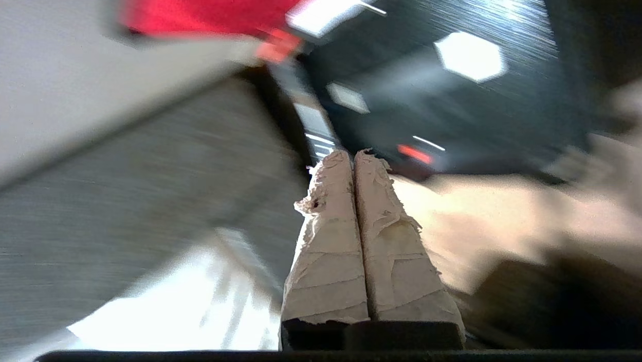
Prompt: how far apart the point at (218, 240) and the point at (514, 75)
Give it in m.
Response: 0.624 metres

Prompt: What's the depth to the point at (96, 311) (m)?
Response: 0.606 metres

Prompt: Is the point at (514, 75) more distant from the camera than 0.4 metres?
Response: Nope

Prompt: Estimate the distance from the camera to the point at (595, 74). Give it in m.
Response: 0.215 metres

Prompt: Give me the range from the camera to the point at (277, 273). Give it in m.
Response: 0.759 metres

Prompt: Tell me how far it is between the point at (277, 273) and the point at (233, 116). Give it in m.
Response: 0.365 metres

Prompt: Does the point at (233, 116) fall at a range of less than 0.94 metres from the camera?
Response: Yep

